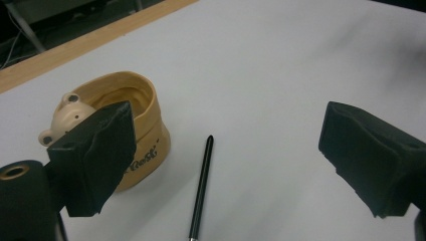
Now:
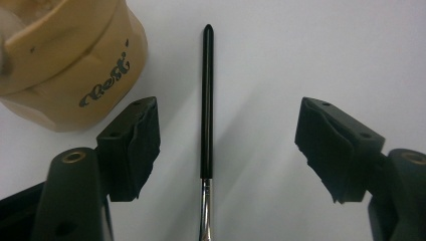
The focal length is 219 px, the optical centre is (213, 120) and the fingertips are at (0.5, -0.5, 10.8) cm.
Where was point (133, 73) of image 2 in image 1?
[157, 159]
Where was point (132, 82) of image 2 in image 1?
[156, 165]
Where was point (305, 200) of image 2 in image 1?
out of view
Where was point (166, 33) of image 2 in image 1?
[183, 139]
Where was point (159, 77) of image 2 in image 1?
[174, 165]
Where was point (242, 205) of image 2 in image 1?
out of view
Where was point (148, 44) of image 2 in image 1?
[171, 145]
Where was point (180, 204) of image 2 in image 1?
out of view
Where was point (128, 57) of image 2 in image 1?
[156, 148]
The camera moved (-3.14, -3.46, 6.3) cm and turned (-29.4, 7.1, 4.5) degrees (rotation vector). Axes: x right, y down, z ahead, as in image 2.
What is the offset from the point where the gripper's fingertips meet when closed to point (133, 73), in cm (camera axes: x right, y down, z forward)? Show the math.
Match in image 1: (157, 159)
Lens distortion: small
Corrected for the turn = (157, 159) rotated by (29.4, -7.1, -4.5) degrees = (122, 48)
Disparity in y = 48 − 73 = -25 px
Pixels from centre = 48 − 120 = -72 px
Depth = (focal length × move down − pixels from centre × move ahead) / disparity = (219 × (-3.46) − (-72) × 6.3) / (-25) = (-757.74 − (-453.6)) / (-25) = -304.14 / (-25) = 12.2 cm
Right of the camera = (x − centre x) × depth / focal length = (133 − 213) × 12.2 / 219 = -4.5 cm
Down from the camera = (y − centre y) × depth / focal length = (73 − 120) × 12.2 / 219 = -2.6 cm
From the fingertips = (right, down, depth) − fingertips = (-4.5, -2.6, 12.2) − (0.5, -0.5, 10.8) = (-5.0, -2.1, 1.4) cm
Is that point where the fingertips would close? no
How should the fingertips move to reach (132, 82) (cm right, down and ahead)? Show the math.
Match in image 1: (156, 165)
Lens distortion: small
Corrected for the turn = (156, 165) rotated by (29.4, -7.1, -4.5) degrees = (123, 55)
Disparity in y = 55 − 82 = -27 px
Pixels from centre = 55 − 120 = -65 px
Depth = (focal length × move down − pixels from centre × move ahead) / disparity = (219 × (-3.46) − (-65) × 6.3) / (-27) = (-757.74 − (-409.5)) / (-27) = -348.24 / (-27) = 12.9 cm
Right of the camera = (x − centre x) × depth / focal length = (132 − 213) × 12.9 / 219 = -4.8 cm
Down from the camera = (y − centre y) × depth / focal length = (82 − 120) × 12.9 / 219 = -2.2 cm
From the fingertips = (right, down, depth) − fingertips = (-4.8, -2.2, 12.9) − (0.5, -0.5, 10.8) = (-5.3, -1.7, 2.1) cm
Is that point where the fingertips would close? no
